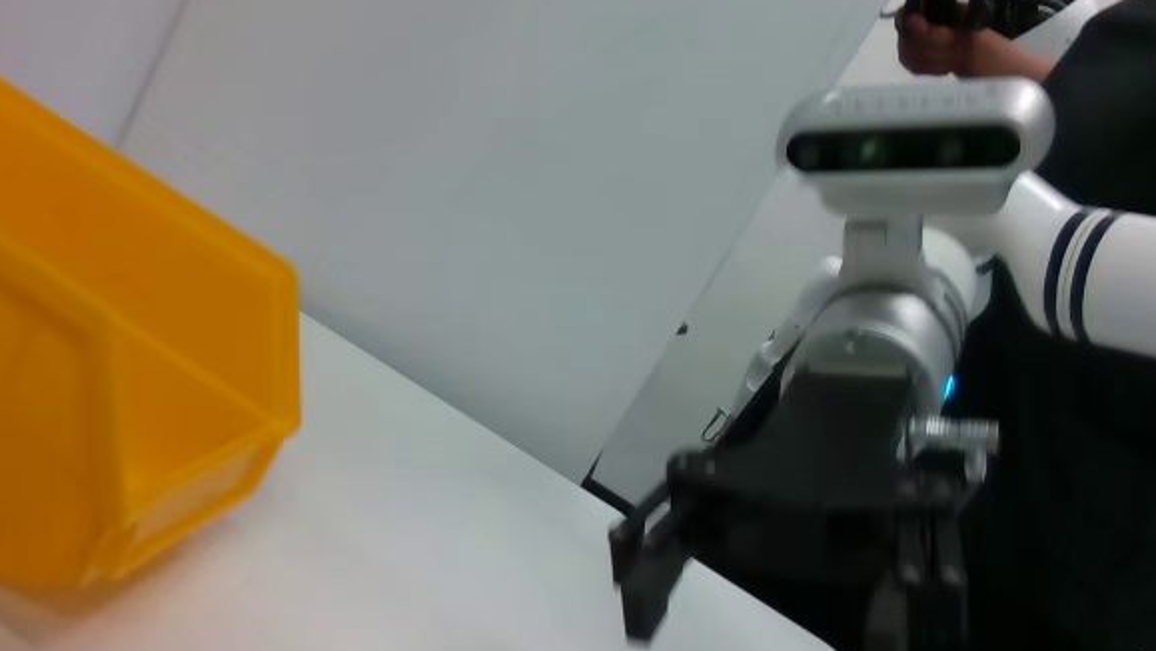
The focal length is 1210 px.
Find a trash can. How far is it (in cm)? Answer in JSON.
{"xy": [82, 390], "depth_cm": 39.2}
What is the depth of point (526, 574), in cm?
64.8
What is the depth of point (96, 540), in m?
0.402
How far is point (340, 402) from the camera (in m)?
0.720
